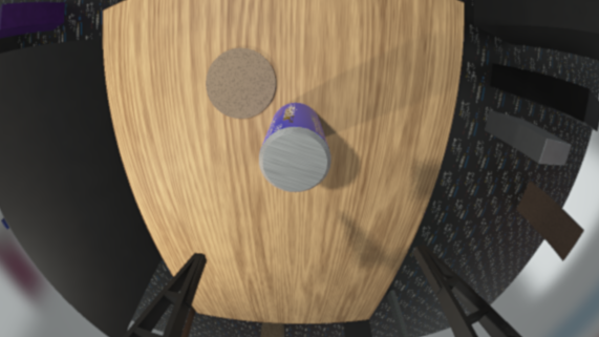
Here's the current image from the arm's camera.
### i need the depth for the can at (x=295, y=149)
About 190 millimeters.

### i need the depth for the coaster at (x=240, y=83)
About 272 millimeters.

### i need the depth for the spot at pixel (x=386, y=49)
About 254 millimeters.

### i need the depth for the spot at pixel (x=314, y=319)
About 586 millimeters.

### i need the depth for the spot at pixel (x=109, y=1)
About 748 millimeters.

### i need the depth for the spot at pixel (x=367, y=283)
About 491 millimeters.

